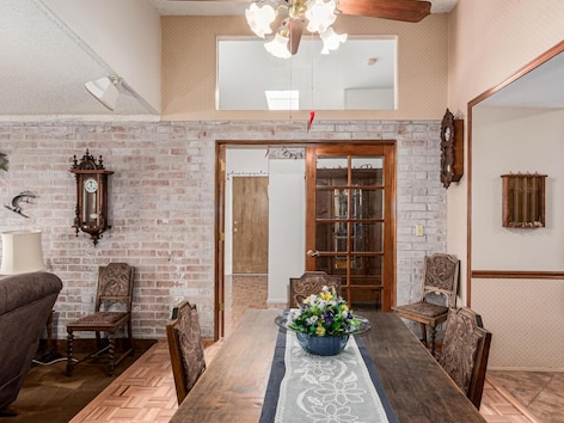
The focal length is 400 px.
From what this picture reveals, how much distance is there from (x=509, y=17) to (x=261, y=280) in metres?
5.95

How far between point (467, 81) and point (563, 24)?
4.15ft

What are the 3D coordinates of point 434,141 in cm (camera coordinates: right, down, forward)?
(148, -68, 383)

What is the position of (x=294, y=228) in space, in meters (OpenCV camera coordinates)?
(0.18, 0.25, 5.65)

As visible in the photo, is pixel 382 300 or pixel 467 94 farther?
pixel 382 300

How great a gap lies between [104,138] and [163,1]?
139cm

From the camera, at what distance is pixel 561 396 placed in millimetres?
2870

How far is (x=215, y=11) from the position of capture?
12.4 ft

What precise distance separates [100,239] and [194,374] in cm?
259

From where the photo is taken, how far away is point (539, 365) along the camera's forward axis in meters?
3.29

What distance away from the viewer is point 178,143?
3.94 m

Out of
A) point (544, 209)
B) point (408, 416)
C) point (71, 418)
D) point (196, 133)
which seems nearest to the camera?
point (408, 416)

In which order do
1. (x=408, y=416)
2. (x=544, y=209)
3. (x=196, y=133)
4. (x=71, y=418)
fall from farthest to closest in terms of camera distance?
(x=196, y=133), (x=544, y=209), (x=71, y=418), (x=408, y=416)

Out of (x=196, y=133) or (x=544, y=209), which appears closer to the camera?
(x=544, y=209)

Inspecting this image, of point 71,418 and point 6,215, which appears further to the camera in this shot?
point 6,215

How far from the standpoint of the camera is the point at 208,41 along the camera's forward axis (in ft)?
12.8

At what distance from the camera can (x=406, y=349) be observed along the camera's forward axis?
188 cm

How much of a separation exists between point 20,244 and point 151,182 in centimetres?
120

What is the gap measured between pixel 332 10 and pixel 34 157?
353 centimetres

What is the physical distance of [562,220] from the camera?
3.28 metres

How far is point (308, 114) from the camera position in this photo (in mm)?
3869

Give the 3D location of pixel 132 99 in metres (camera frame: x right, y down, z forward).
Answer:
(-1.30, -0.97, 3.49)

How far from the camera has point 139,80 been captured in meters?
3.32
